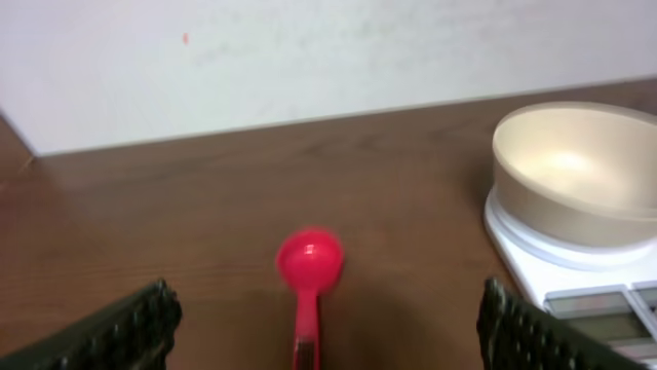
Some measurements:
1. what's the side-to-side gap from the fingers to the white scale near (591, 286)
Reply in plain English.
That's 22.0 cm to the right.
2. How far ahead, along the approach direction, is the white scale near (591, 286) from the gripper fingers? Reply in plain English.
Roughly 14.3 cm ahead of the tips.
